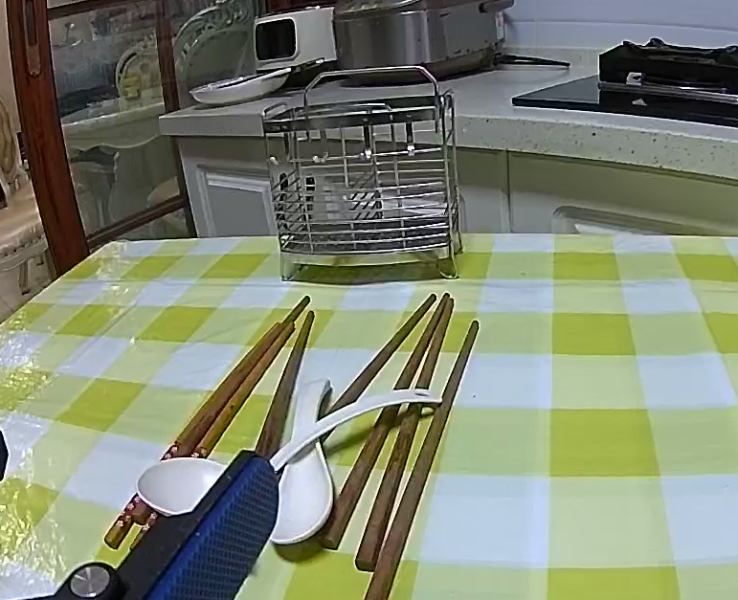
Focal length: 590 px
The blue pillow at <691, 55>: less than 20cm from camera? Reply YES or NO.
not in the image
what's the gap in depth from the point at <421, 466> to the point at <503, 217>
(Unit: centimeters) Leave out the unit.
41.1
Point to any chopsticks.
<402, 452>
